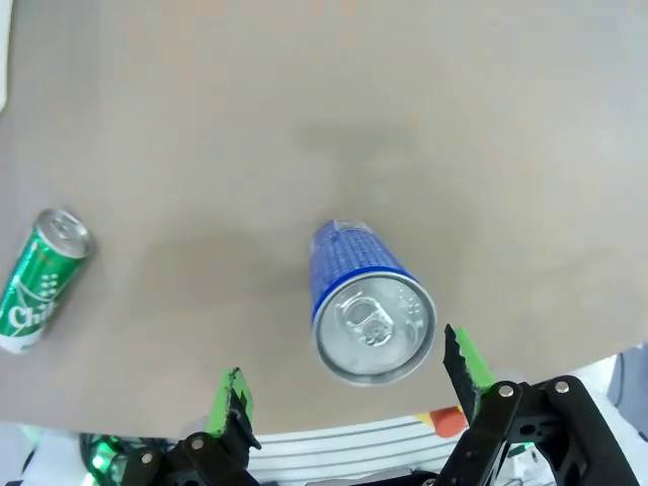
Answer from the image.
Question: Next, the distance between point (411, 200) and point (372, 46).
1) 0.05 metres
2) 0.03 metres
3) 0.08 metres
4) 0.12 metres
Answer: 4)

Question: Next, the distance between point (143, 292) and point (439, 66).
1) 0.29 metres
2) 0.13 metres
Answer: 1)

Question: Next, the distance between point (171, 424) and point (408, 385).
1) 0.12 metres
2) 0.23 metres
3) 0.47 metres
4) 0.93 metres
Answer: 2)

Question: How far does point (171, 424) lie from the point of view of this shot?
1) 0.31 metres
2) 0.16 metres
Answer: 1)

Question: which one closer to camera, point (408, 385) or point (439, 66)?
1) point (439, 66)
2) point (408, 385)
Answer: 1)

